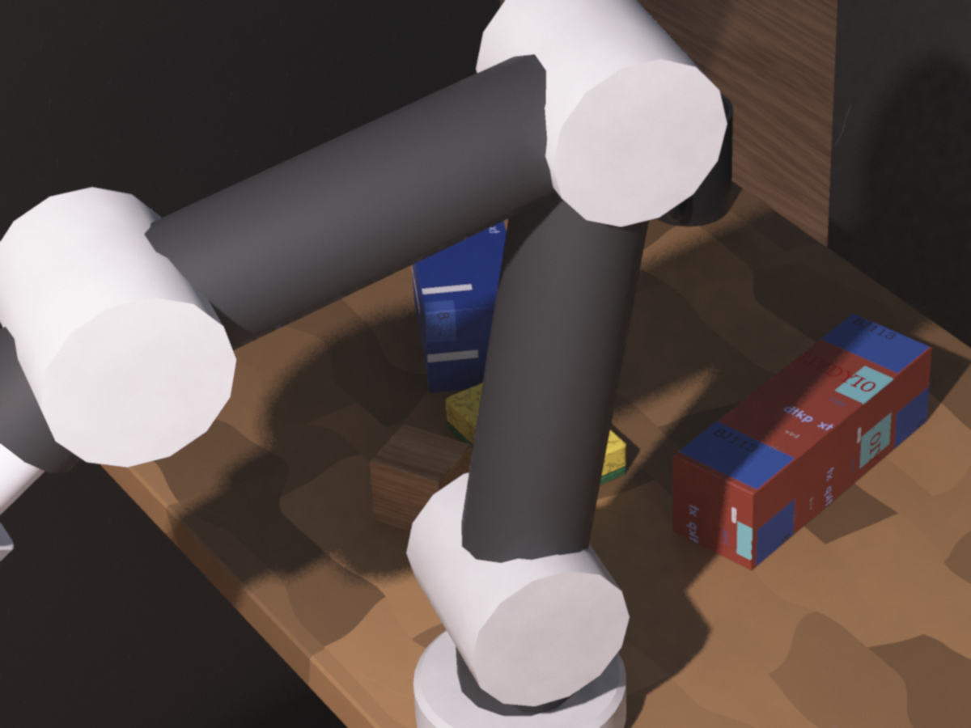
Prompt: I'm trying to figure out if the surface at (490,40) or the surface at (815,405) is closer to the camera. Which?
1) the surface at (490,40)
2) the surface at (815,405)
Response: 1)

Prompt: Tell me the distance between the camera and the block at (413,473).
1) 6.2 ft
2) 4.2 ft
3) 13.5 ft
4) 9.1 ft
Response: 1)

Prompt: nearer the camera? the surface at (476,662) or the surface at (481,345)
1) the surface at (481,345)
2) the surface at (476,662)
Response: 2)

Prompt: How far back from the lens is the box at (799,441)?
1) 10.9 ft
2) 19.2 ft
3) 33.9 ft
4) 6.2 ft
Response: 4)

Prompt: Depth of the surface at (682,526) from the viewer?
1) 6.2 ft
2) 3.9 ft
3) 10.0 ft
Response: 1)

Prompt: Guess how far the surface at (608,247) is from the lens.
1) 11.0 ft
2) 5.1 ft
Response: 2)

